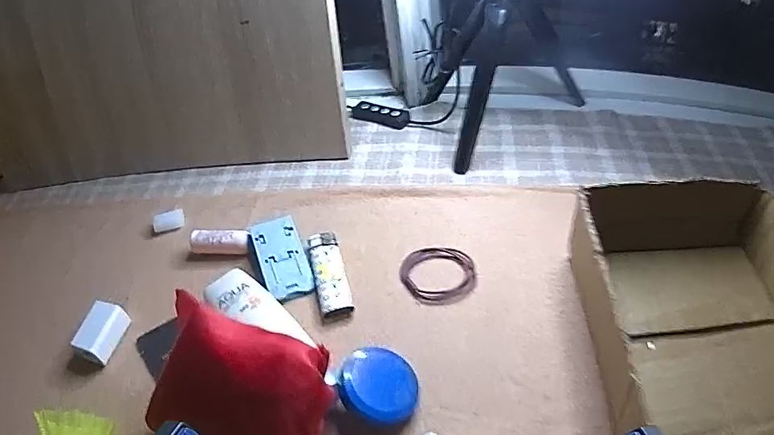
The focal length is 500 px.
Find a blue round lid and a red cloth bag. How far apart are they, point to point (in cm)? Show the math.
Blue round lid: pixel (376, 380), depth: about 29.0 cm
Red cloth bag: pixel (255, 395), depth: about 24.6 cm
Offset across the image: about 6.1 cm
Depth offset = 29.0 - 24.6 = 4.4 cm
Total distance = sqrt(offset across the image^2 + depth offset^2) = sqrt(6.1^2 + 4.4^2) = 7.5 cm
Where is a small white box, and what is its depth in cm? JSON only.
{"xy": [104, 327], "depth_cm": 34.1}
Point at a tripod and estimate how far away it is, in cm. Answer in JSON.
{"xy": [487, 40], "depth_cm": 39.8}
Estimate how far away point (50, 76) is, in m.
0.445
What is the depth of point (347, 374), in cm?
28.5
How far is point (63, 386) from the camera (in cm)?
33.2
